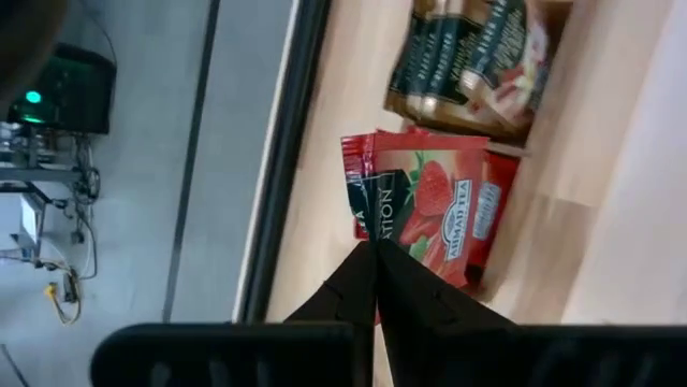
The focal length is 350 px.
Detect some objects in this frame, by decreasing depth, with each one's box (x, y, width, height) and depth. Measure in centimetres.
black electronic device: [8, 44, 108, 90]; 207.9 cm
dark green tea packet: [384, 11, 42, 104]; 19.1 cm
dark green tea packet: [406, 0, 42, 119]; 18.5 cm
dark green tea packet: [421, 0, 79, 134]; 18.3 cm
dark green tea packet: [461, 0, 88, 135]; 16.4 cm

